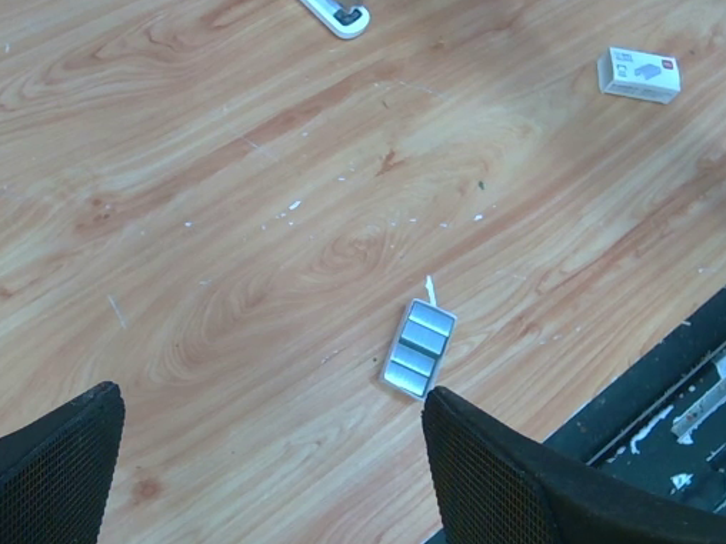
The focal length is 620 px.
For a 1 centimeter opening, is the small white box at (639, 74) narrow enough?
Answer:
No.
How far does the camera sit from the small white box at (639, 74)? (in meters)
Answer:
Around 0.452 meters.
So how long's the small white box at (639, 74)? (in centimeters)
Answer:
Around 5.9 centimeters.
